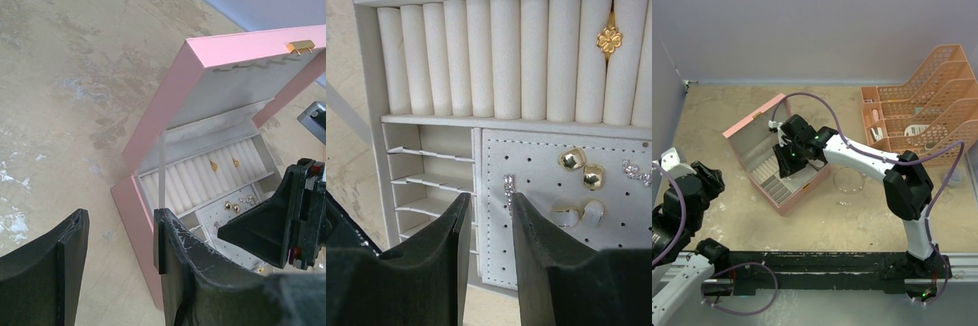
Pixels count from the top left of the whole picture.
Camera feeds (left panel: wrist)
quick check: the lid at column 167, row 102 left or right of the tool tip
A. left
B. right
B
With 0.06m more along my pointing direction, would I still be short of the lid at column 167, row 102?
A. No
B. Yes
B
